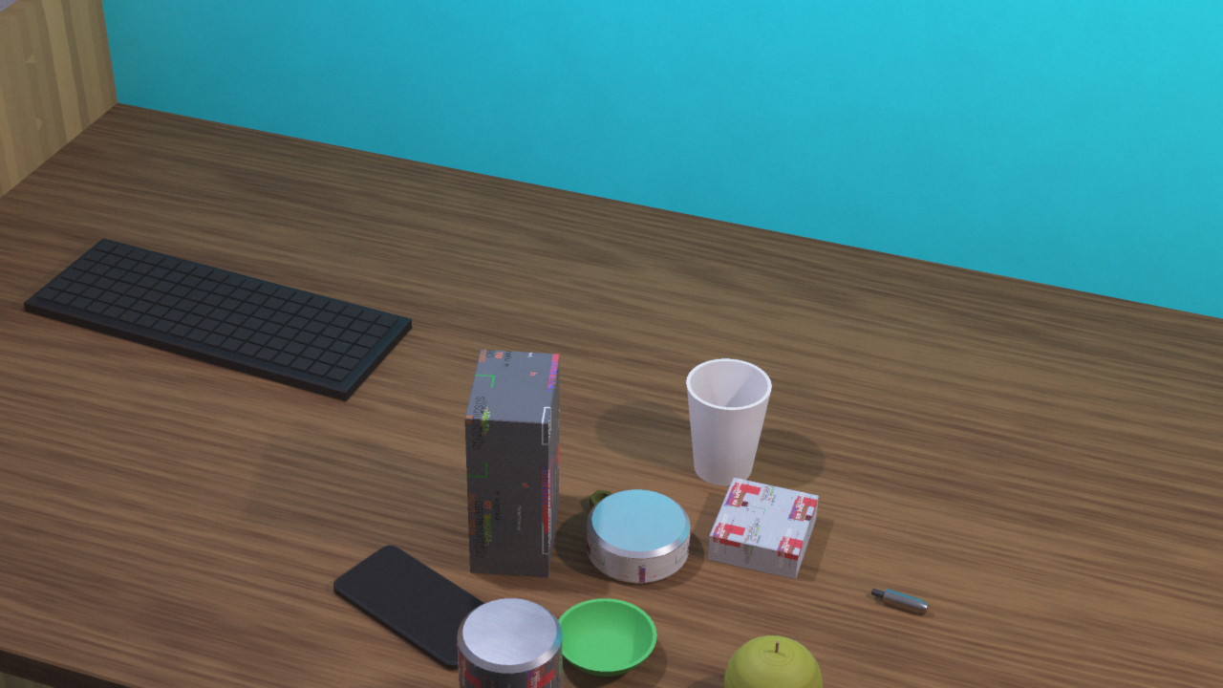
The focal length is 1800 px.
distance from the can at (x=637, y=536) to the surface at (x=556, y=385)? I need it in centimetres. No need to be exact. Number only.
14

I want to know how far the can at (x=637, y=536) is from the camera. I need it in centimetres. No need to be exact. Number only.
146

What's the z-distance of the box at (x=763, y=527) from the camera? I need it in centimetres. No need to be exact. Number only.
148

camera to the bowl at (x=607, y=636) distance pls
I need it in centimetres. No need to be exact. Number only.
141

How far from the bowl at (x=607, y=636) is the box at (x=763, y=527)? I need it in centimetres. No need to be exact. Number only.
17

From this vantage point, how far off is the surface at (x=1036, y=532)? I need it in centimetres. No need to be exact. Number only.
153

